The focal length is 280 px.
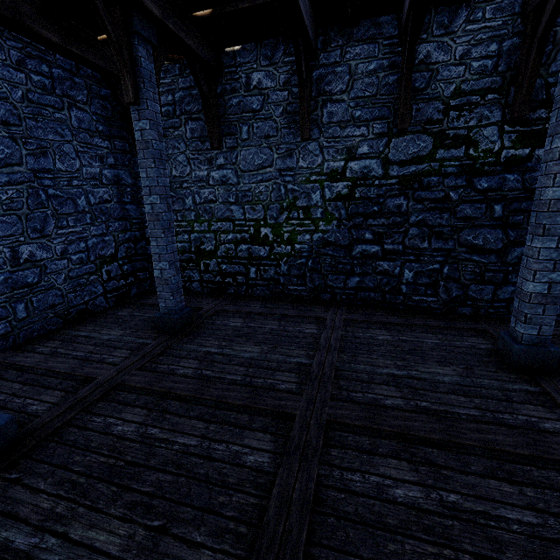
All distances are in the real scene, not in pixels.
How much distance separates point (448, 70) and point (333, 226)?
3673 millimetres

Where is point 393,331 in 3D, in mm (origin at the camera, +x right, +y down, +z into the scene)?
(2194, 991, 5422)

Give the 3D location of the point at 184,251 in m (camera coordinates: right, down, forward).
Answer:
(-2.80, -0.83, 8.18)

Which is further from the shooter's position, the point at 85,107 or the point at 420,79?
the point at 85,107

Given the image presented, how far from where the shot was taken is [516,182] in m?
5.39

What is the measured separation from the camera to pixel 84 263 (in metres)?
6.65

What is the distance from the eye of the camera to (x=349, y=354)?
4.64 metres

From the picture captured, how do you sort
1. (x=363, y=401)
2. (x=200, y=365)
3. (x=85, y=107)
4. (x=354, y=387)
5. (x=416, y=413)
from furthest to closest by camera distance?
(x=85, y=107) → (x=200, y=365) → (x=354, y=387) → (x=363, y=401) → (x=416, y=413)

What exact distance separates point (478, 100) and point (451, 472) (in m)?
6.44

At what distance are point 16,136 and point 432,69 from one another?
8.11 m

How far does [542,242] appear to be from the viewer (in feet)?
12.0

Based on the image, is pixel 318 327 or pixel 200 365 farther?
pixel 318 327

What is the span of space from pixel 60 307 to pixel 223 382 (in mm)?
4639

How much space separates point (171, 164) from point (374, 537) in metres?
8.32

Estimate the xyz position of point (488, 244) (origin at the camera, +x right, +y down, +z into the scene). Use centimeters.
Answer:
(417, -71, 559)

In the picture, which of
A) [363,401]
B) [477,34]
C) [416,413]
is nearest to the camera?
[416,413]

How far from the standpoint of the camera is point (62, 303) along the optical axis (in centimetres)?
620

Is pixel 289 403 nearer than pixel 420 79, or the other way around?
pixel 289 403

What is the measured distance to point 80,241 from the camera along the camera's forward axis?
6.53 meters

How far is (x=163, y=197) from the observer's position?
5.12 m

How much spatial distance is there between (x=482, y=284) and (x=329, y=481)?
5227 mm

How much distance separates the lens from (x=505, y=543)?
203 cm

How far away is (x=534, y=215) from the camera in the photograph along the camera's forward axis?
3.79m
